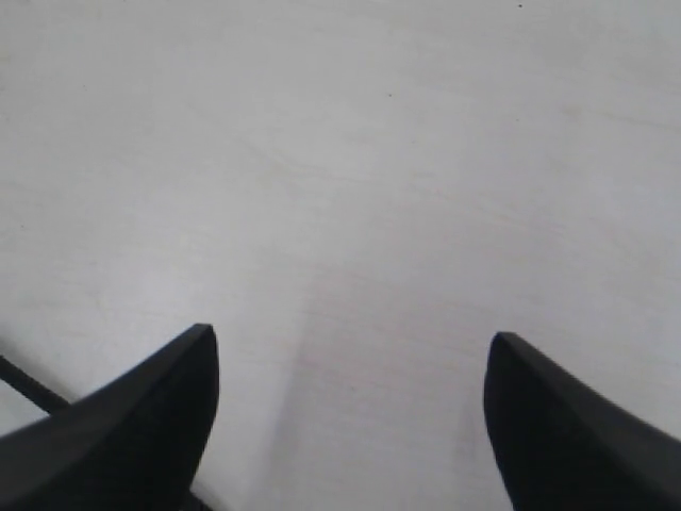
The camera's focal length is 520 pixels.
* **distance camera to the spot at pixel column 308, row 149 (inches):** 9.9
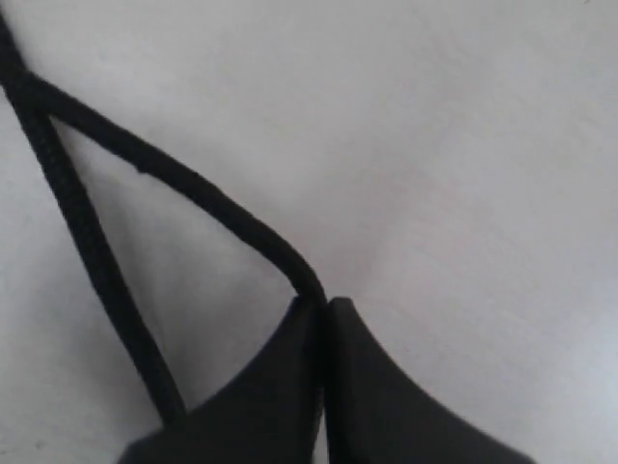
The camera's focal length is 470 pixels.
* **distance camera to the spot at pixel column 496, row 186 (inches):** 6.7
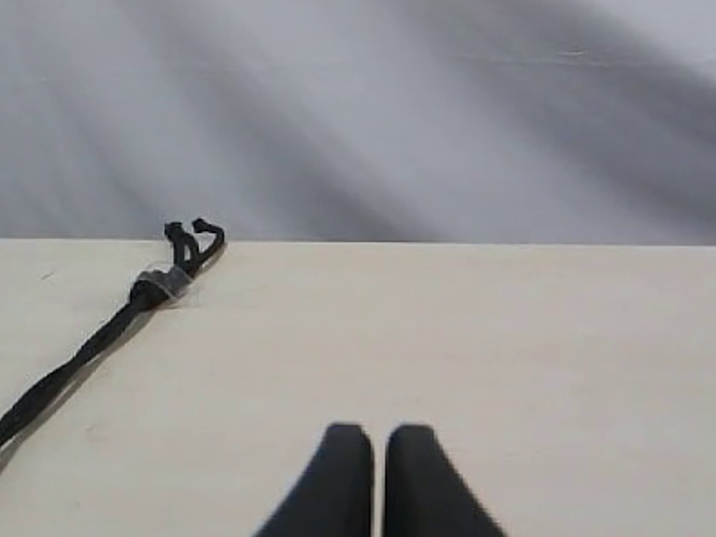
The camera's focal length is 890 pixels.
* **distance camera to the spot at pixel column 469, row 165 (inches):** 39.4
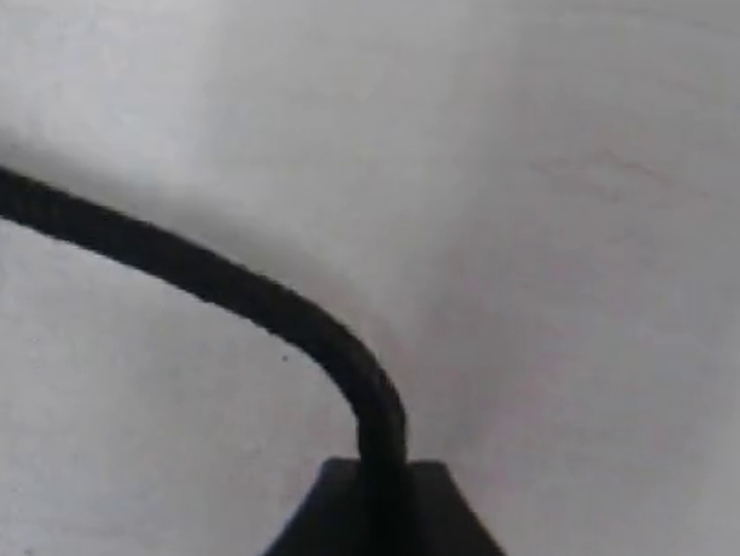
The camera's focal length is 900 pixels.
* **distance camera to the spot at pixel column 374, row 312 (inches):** 5.4
